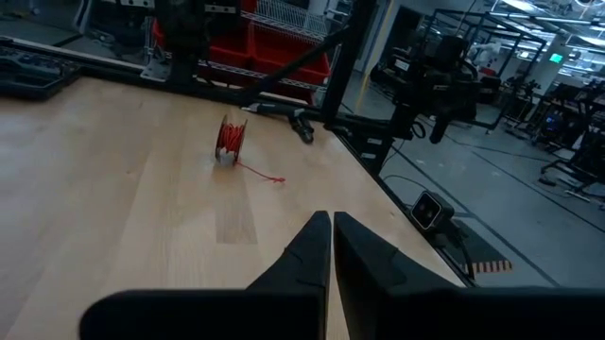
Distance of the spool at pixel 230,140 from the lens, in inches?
18.1 inches

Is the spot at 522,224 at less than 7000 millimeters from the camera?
yes

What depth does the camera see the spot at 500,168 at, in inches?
165.5 inches

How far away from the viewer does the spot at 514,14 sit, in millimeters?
4464 millimeters

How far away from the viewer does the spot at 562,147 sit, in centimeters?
434.7 centimeters

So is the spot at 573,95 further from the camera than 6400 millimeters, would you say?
no

